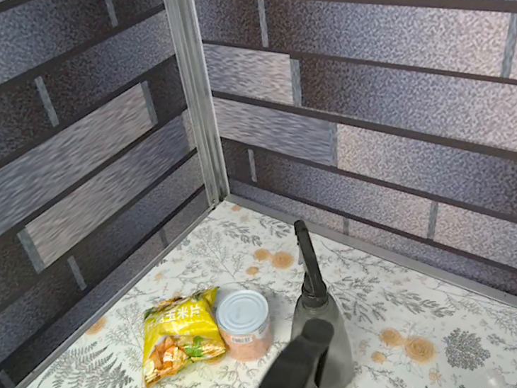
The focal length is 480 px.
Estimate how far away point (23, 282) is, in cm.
72.4
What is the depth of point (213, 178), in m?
1.00
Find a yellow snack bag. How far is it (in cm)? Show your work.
Position in the image: (183, 338)
Edge pixels: (144, 346), (218, 328)
Span in pixels = √((218 − 144)² + (346 − 328)²) = 76 px
Physical span ≈ 10.8 cm
Depth = focal length × physical span / span in pixels = 480 × 10.8 / 76 = 68.2 cm
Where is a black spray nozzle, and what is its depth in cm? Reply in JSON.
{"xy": [315, 288], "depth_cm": 54.4}
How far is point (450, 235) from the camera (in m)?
0.75
